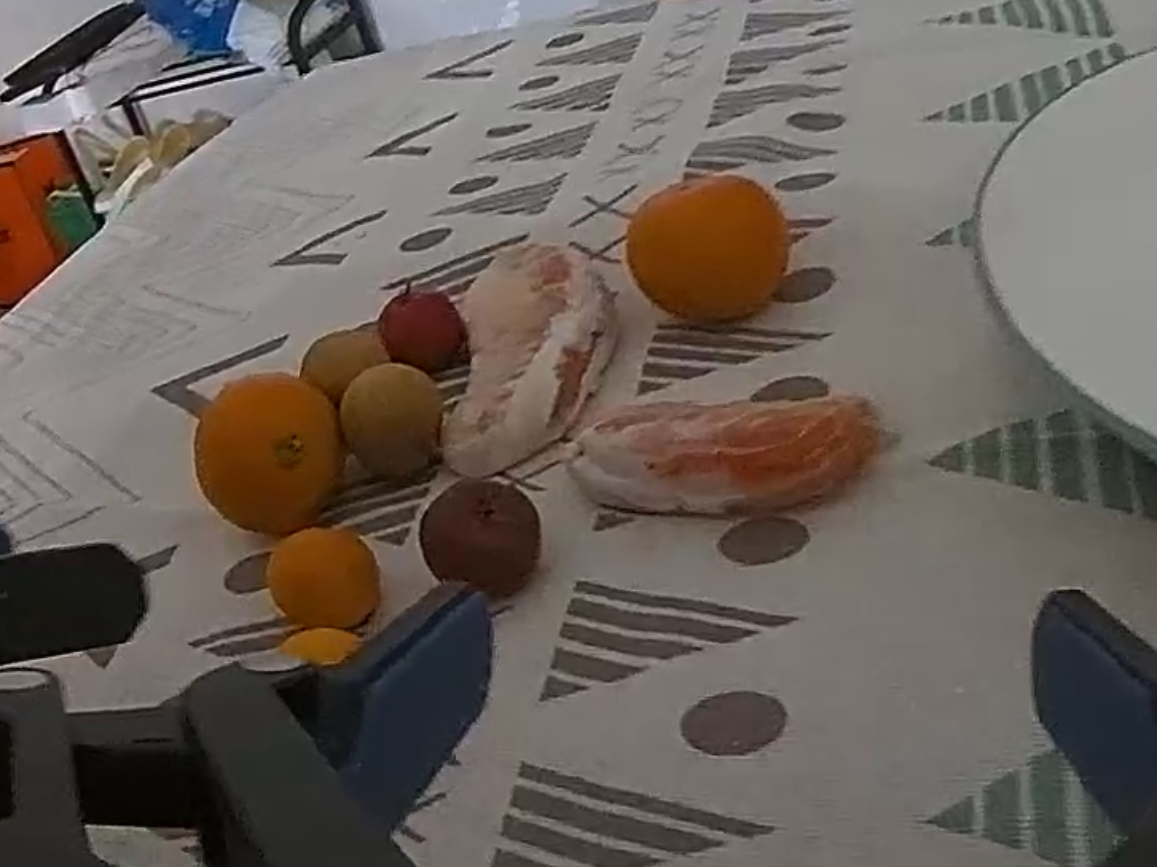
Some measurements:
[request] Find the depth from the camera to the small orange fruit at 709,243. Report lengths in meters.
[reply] Depth: 0.297 m.
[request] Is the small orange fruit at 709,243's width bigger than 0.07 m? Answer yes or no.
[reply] no
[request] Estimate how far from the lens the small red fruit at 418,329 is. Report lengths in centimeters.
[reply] Roughly 31.0 cm from the viewpoint.
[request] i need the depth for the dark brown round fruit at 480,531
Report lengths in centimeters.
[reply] The dark brown round fruit at 480,531 sits about 23.7 cm away.
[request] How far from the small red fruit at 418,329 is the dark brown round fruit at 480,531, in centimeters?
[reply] Around 9.1 cm, point to point.
